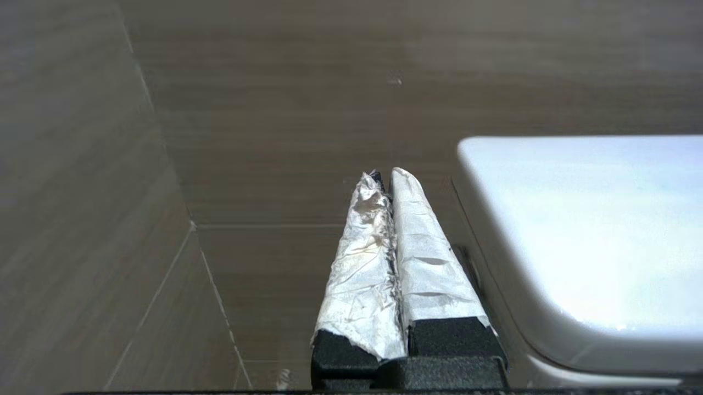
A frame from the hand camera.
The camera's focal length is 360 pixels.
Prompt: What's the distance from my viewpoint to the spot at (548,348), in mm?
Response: 169mm

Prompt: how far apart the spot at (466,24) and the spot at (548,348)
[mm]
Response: 321mm

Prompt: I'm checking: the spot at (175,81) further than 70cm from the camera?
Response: no

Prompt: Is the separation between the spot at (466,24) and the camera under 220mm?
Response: no

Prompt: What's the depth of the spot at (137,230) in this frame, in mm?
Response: 372mm

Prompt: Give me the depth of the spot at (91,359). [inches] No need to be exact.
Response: 12in

